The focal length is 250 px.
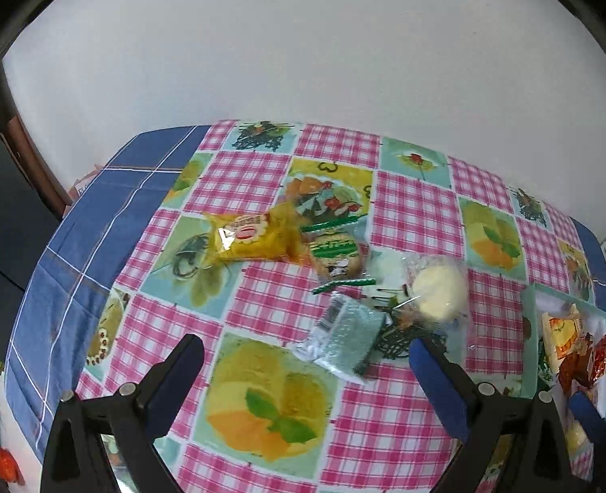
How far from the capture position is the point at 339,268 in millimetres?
234

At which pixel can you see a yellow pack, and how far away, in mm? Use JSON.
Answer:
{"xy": [251, 240], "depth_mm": 233}

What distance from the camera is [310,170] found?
33.3cm

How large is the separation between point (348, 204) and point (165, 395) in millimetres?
278

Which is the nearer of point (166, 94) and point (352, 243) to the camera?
point (352, 243)

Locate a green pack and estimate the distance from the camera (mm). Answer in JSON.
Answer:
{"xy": [343, 338], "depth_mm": 189}

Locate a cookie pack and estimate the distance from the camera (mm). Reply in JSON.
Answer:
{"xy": [338, 258], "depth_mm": 240}

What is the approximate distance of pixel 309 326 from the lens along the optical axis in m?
0.223

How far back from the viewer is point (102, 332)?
213mm

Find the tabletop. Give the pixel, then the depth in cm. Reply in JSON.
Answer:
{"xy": [266, 296], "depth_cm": 24.2}

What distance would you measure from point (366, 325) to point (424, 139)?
0.329 metres

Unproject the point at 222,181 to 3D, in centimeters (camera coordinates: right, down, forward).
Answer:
(-11.4, -9.4, 33.2)

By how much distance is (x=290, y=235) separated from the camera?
9.96 inches

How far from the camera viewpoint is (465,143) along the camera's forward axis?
328 mm

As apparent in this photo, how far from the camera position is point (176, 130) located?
1.515 ft

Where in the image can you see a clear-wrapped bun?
(438, 291)

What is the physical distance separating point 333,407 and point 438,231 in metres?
0.234

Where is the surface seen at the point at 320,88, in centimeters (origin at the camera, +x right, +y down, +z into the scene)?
(2.7, -25.3, 33.6)

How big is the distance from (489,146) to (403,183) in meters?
0.203

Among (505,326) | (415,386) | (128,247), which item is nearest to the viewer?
(415,386)

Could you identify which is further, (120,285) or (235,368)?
(120,285)

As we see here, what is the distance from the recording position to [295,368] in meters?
0.201
